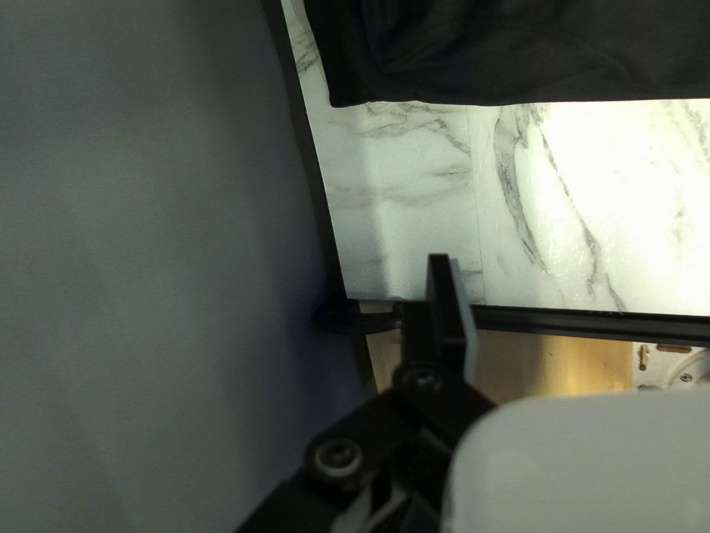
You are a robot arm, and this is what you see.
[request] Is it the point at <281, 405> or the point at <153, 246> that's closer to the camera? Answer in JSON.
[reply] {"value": "point at <153, 246>"}
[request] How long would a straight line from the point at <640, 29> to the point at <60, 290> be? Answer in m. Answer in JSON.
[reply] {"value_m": 0.429}
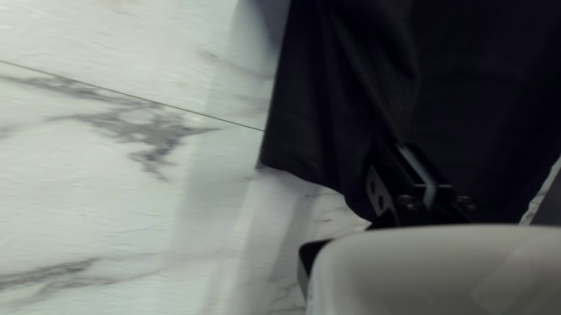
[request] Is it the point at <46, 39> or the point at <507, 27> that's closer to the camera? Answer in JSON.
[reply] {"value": "point at <46, 39>"}
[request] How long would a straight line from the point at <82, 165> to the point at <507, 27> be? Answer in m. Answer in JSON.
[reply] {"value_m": 0.421}
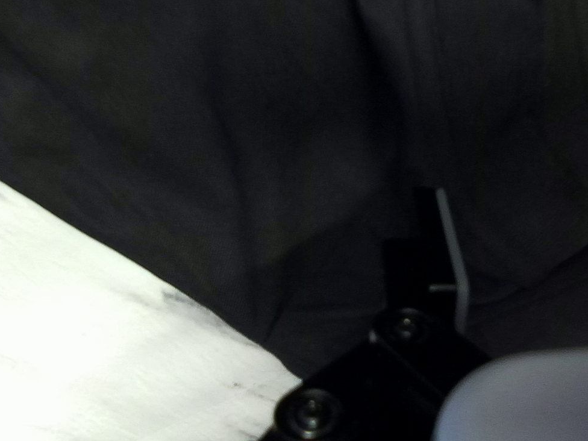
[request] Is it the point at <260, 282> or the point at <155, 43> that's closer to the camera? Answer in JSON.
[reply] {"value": "point at <155, 43>"}
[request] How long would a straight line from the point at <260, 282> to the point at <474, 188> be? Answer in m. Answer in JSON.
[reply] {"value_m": 0.080}
